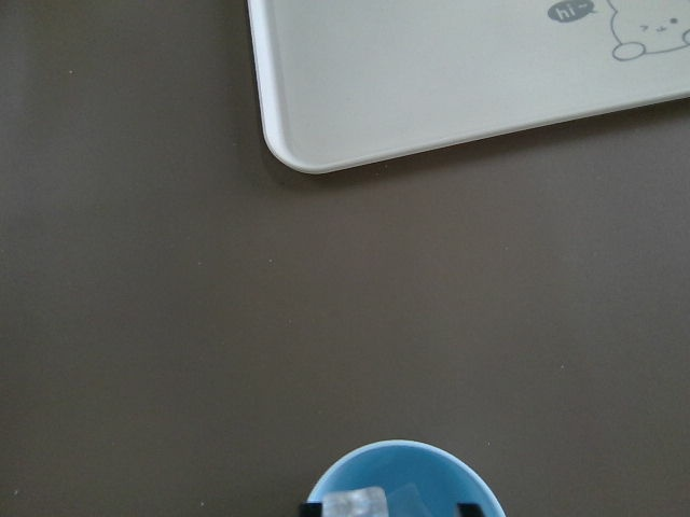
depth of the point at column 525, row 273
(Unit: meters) ~0.276 m.
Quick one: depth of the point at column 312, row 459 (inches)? ~10.5 in.
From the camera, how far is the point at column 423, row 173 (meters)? ~0.300 m.
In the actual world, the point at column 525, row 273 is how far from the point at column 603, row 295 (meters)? ~0.041 m.
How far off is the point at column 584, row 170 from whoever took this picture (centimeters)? ~28.6 cm.
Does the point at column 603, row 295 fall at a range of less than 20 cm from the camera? No.
